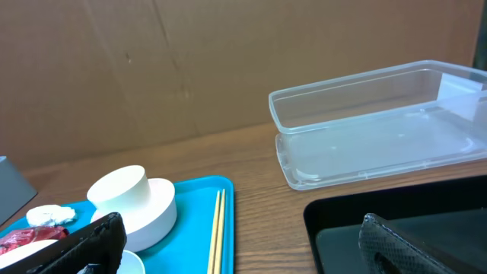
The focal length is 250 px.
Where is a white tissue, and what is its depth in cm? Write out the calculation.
Pixel: (49, 215)
Endpoints: (26, 216), (74, 214)
Apparent size = √((74 - 26)² + (216 - 214)²) = 48 px
Actual size ≈ 8.6 cm
Depth = focal length · actual size / apparent size = 250 · 8.6 / 48 = 44.8 cm
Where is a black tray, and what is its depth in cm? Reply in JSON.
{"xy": [437, 199], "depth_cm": 28.2}
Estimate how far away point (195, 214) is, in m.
0.380
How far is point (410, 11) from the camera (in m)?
0.522
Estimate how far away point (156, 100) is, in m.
0.612
